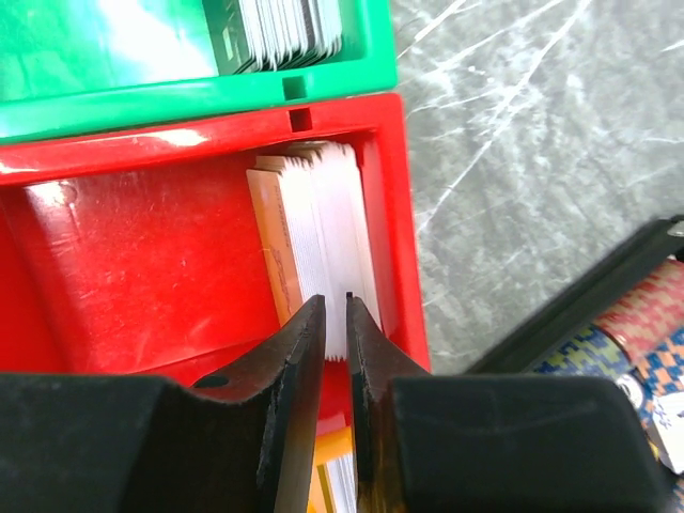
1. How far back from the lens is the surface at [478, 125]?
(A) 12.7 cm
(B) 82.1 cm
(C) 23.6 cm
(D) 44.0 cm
C
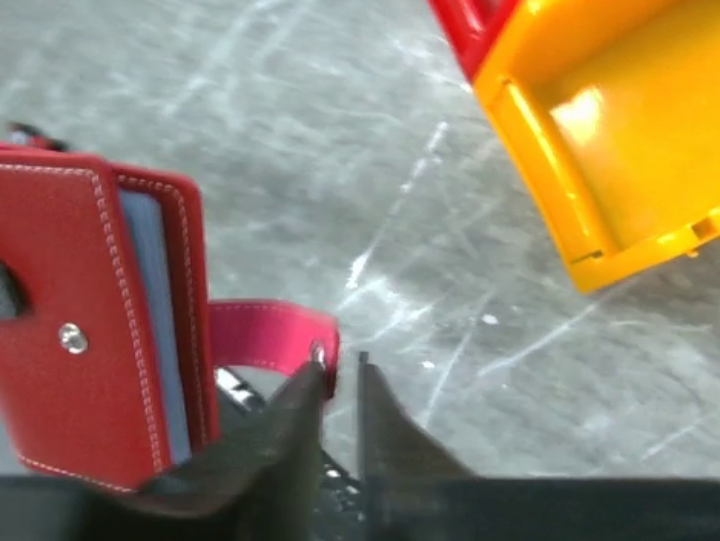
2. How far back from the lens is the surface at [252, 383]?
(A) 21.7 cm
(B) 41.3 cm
B
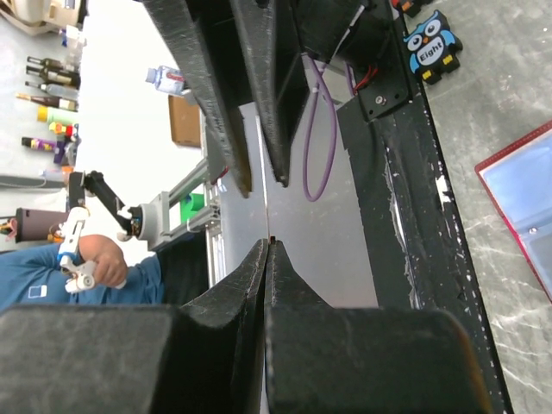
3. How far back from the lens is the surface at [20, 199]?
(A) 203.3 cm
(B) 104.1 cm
A
